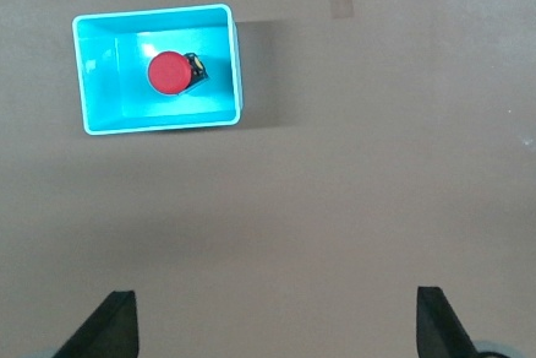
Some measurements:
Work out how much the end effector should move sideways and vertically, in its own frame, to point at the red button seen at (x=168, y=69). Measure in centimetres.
left by 12 centimetres and up by 8 centimetres
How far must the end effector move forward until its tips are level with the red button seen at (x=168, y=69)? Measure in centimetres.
27 centimetres
